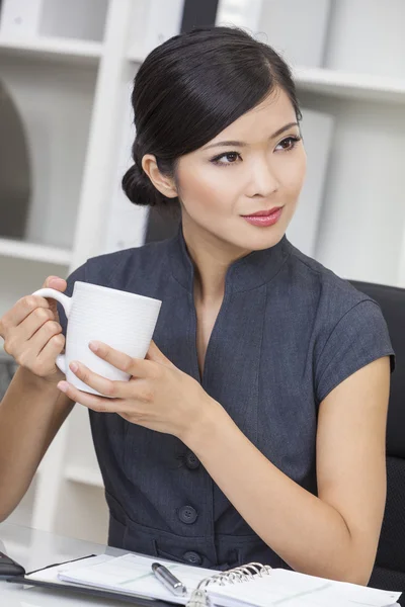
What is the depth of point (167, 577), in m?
1.797
